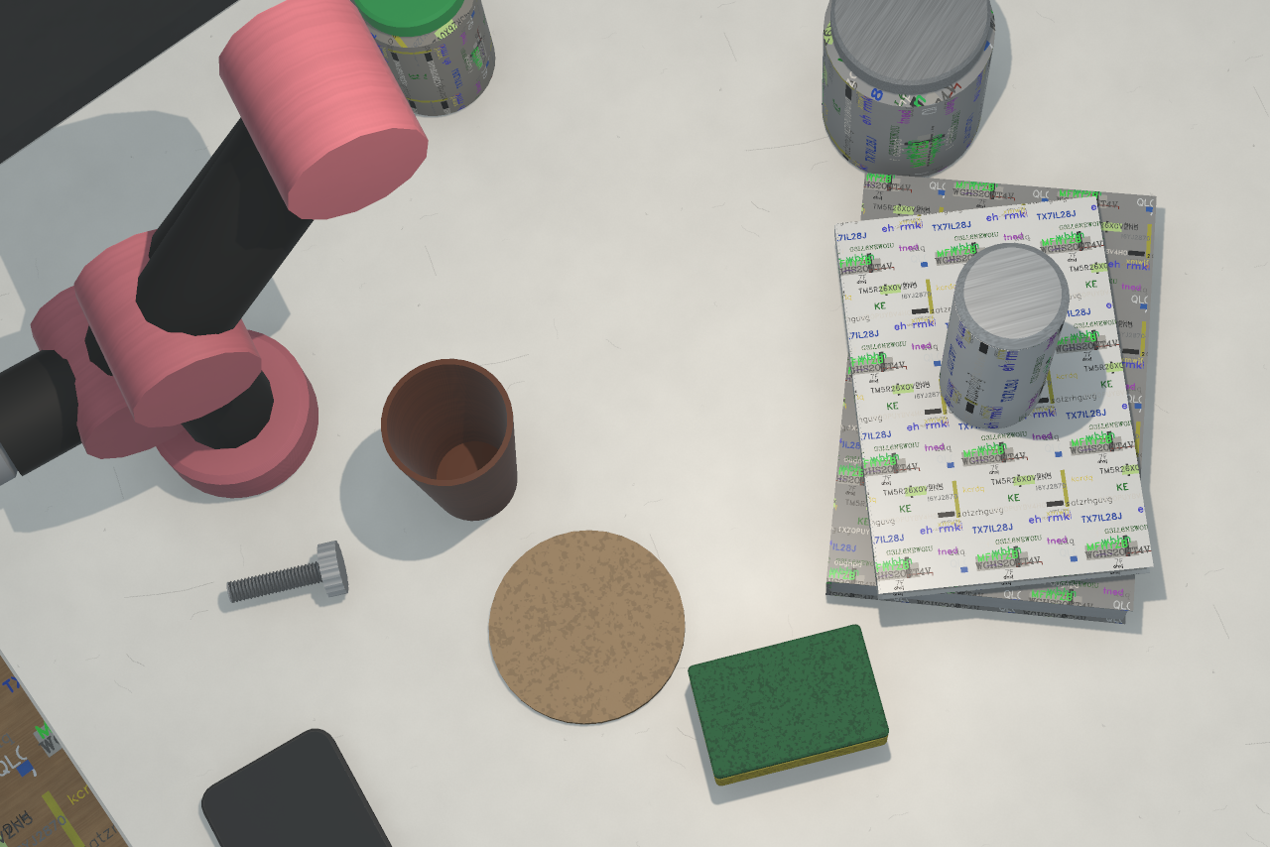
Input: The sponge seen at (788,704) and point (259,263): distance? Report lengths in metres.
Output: 0.35 m
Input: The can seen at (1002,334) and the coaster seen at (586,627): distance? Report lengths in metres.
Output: 0.29 m
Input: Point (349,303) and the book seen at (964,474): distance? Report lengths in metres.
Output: 0.35 m
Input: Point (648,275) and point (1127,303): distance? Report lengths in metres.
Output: 0.26 m
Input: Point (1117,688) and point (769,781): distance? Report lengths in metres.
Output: 0.19 m
